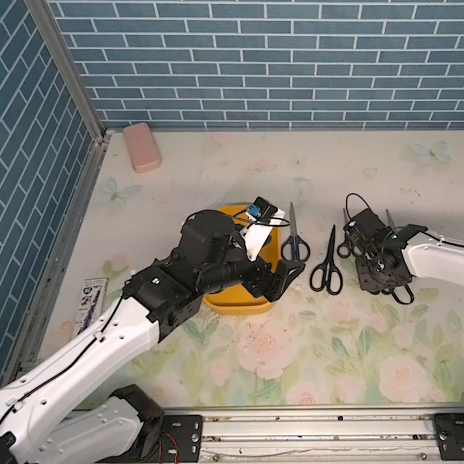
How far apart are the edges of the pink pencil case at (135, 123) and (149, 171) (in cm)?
17.1
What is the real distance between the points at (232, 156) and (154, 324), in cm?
69.2
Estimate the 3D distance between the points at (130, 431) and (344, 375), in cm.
39.3
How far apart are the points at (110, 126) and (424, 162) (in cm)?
89.4
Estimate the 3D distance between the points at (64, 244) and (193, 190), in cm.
32.4
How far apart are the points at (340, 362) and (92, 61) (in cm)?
91.2
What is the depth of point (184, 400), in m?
0.797
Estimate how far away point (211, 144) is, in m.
1.213
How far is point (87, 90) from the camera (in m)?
1.153
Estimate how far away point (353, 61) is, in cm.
109.1
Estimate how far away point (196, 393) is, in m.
0.804
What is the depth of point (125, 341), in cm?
49.7
